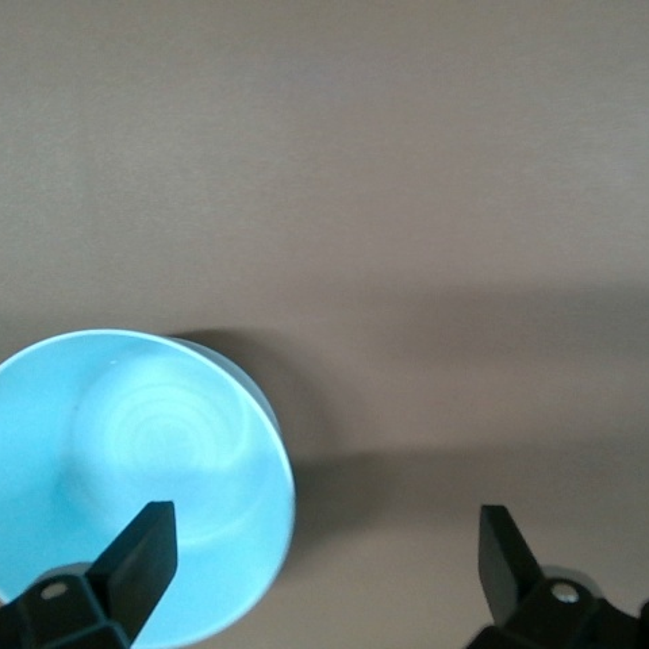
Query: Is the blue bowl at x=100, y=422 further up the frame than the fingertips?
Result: Yes.
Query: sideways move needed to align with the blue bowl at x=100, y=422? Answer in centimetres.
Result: Left 10.1 cm.
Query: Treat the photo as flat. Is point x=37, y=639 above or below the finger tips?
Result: Below.
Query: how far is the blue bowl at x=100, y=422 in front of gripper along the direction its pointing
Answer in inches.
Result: 2.3 in.
